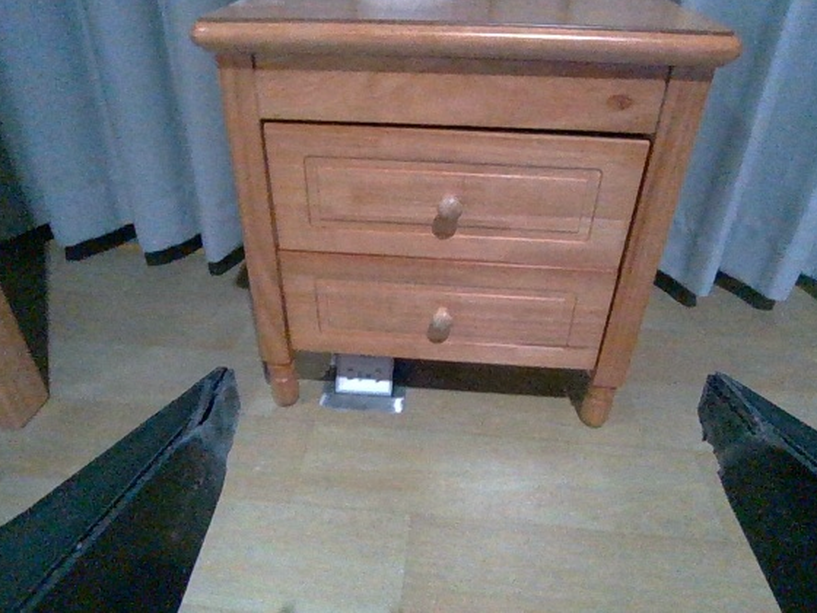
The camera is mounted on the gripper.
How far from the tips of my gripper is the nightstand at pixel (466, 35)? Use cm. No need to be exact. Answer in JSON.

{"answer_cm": 42}

